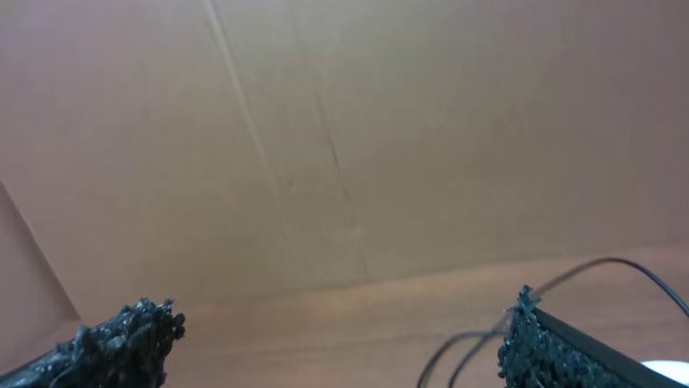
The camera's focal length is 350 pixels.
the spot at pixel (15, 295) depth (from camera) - 85.6 cm
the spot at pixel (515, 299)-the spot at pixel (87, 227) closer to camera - the spot at pixel (515, 299)
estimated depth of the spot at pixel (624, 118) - 51.2 cm
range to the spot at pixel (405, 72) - 55.4 cm
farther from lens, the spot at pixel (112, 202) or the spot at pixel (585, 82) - the spot at pixel (112, 202)
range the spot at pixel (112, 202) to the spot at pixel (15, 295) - 38.7 cm
